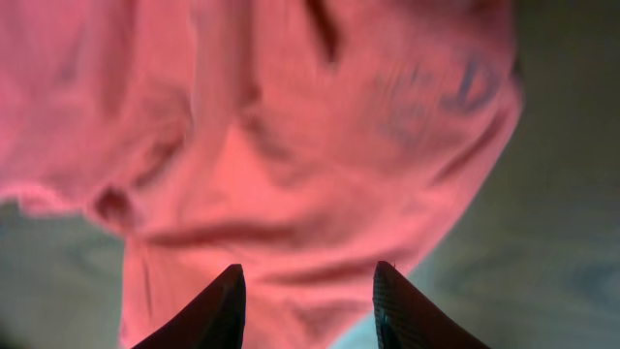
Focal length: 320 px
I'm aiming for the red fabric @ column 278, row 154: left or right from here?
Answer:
left
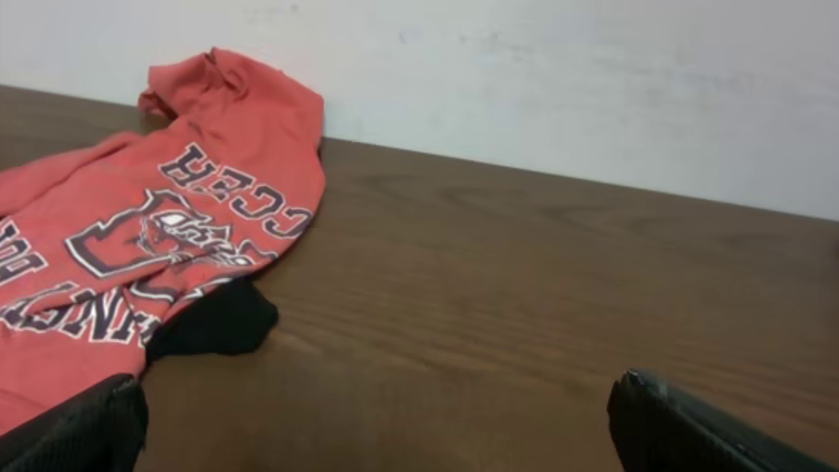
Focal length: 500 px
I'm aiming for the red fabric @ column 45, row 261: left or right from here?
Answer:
left
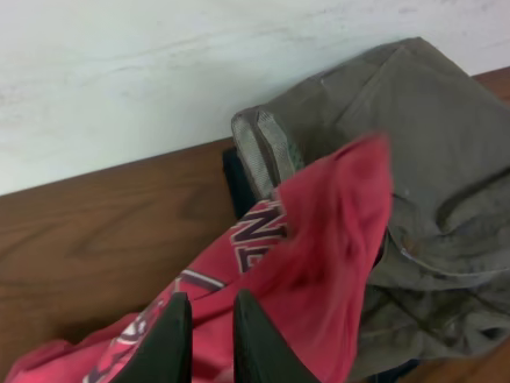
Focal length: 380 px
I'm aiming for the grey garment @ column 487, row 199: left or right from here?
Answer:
right
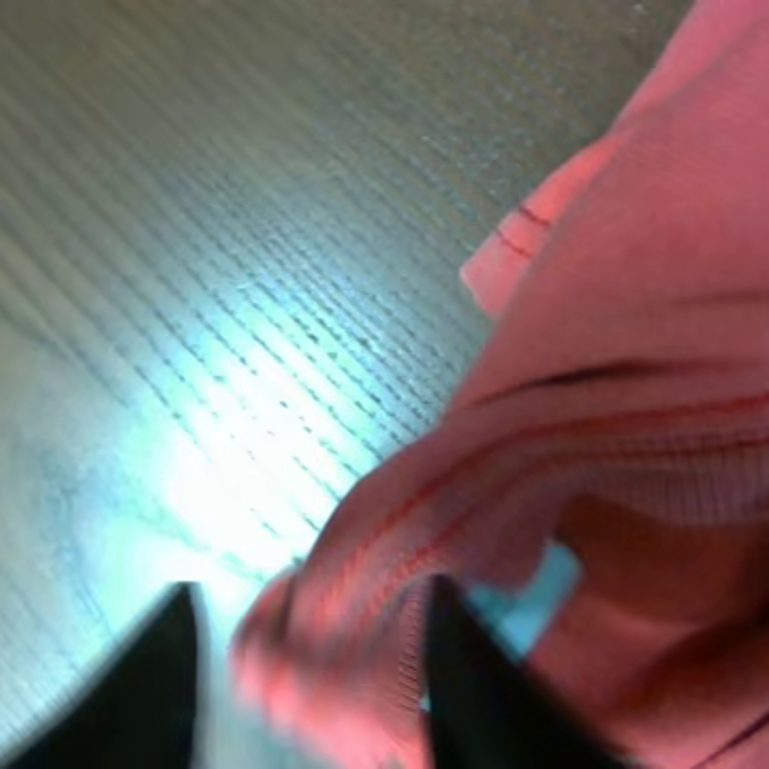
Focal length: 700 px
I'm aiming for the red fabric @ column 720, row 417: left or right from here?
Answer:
right
